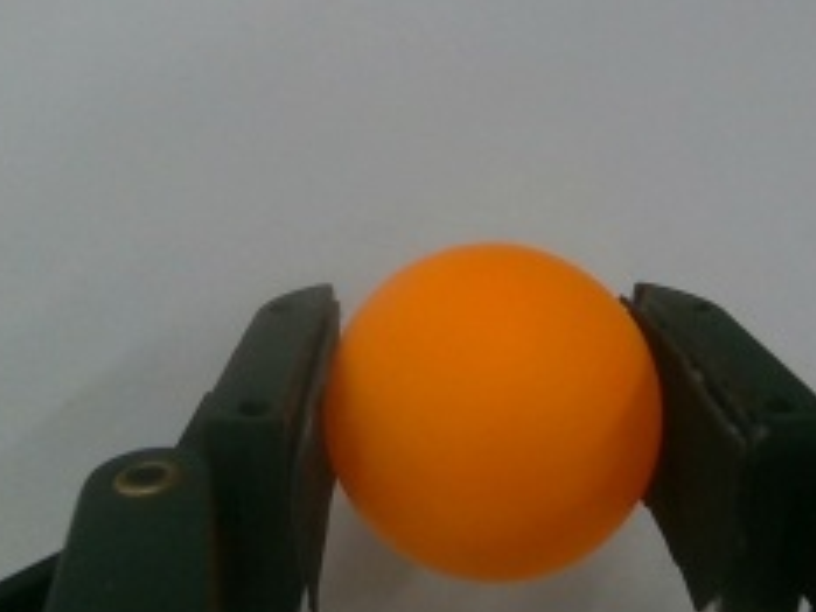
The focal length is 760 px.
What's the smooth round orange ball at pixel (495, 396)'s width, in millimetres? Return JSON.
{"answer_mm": 36}
